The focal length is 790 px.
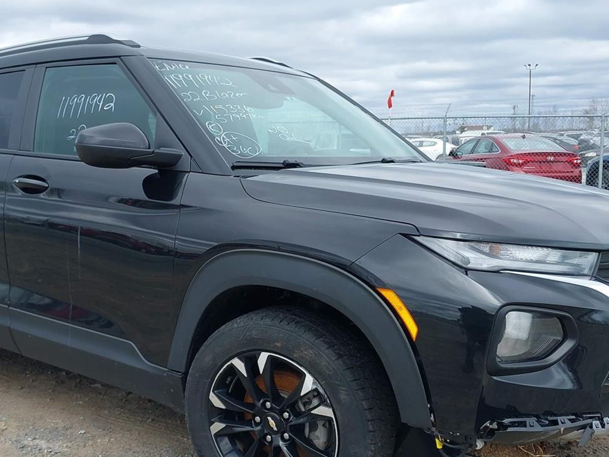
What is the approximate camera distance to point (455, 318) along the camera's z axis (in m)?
2.53

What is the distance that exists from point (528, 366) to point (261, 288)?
1.06 m

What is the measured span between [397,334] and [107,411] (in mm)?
2182

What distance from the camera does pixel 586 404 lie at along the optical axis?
2581mm

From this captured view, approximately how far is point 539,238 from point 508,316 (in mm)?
288

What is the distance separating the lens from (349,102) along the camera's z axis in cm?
460

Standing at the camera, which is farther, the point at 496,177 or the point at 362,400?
the point at 496,177

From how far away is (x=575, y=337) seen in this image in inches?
99.8

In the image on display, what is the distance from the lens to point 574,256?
104 inches

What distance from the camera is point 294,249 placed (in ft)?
9.26

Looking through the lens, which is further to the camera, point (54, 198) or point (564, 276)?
point (54, 198)

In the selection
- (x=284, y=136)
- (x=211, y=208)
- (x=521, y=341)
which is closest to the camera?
(x=521, y=341)

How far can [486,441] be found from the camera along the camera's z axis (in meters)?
2.61

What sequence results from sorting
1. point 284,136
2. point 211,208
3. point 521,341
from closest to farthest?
point 521,341 < point 211,208 < point 284,136

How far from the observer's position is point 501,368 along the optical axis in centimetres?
252

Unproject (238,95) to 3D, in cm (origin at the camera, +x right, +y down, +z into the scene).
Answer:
(-31, -63, 374)

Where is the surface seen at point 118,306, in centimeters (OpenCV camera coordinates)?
(-80, 34, 335)

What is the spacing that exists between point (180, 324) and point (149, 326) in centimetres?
19

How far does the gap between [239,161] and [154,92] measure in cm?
54

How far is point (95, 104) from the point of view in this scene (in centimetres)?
365

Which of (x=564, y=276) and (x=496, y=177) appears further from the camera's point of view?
(x=496, y=177)

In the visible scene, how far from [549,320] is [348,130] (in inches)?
72.7

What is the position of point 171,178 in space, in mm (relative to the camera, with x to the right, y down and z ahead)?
(-552, -207, 3232)
